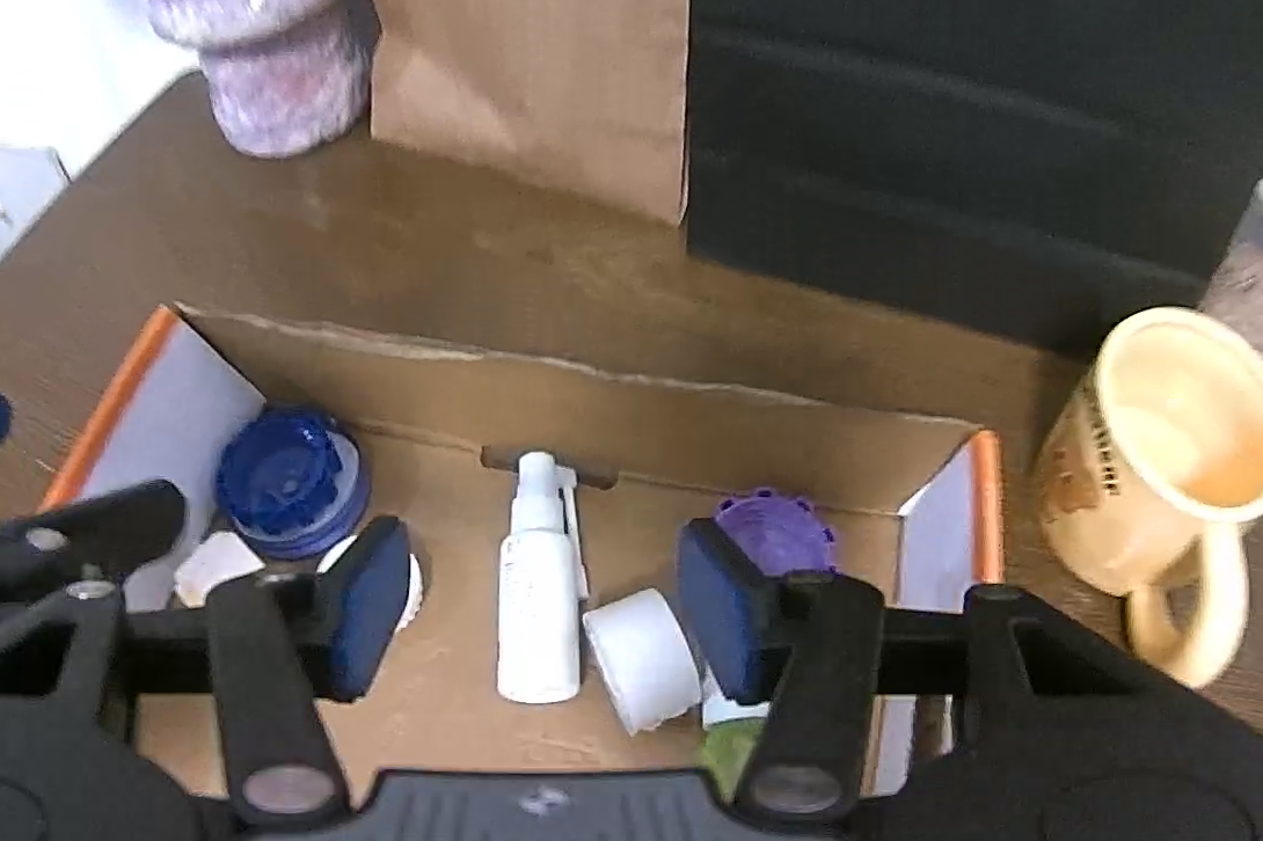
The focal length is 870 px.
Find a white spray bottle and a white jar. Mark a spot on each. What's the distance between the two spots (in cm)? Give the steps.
White spray bottle: at (540, 582), depth ≈ 29.5 cm
White jar: at (644, 657), depth ≈ 26.0 cm
Offset in the image plane ≈ 3.7 cm
Depth offset = 29.5 - 26.0 = 3.5 cm
Straight-line distance = √(offset in the image plane² + depth offset²) = √(3.7² + 3.5²) = 5.1 cm
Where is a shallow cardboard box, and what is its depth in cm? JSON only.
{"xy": [662, 396], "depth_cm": 29.9}
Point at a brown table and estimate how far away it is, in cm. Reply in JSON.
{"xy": [430, 240], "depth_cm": 45.4}
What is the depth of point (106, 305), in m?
0.452
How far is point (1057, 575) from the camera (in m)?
0.294
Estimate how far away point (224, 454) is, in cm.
34.9
